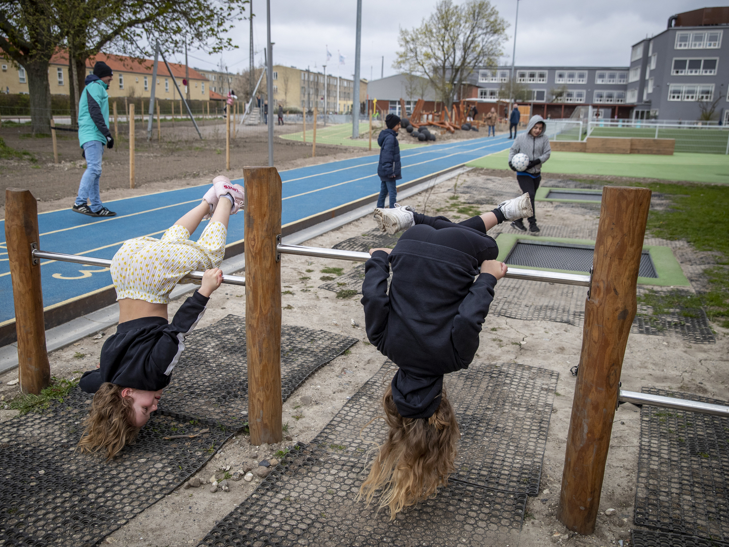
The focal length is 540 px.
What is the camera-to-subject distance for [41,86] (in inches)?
790

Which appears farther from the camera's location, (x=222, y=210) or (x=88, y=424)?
(x=222, y=210)

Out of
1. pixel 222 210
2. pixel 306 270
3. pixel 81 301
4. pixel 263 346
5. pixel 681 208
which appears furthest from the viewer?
pixel 681 208

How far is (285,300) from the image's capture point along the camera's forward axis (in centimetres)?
514

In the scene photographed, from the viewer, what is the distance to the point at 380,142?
361 inches

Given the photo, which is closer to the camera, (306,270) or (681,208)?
(306,270)

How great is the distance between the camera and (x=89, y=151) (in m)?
7.95

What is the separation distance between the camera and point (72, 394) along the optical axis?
3.31 metres

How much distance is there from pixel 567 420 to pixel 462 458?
806mm

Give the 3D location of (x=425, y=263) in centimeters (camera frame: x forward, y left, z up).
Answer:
(210, -24, 4)

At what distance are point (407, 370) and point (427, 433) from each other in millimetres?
302

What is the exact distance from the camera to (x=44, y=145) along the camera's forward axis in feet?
56.9

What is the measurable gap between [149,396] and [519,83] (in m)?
74.4

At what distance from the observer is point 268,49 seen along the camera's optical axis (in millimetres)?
10162

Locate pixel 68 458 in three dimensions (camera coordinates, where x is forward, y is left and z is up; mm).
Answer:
(2707, 1508, -943)

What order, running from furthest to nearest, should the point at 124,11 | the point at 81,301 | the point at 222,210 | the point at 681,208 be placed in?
1. the point at 124,11
2. the point at 681,208
3. the point at 81,301
4. the point at 222,210

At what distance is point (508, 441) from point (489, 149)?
77.3 feet

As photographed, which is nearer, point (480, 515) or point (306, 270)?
point (480, 515)

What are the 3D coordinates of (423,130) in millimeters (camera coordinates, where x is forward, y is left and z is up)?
(27083, -2964, 7150)

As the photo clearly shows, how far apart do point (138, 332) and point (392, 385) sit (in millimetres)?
1316

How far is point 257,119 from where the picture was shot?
130ft

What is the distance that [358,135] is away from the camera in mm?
27893

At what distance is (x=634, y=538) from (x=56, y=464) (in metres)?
2.68
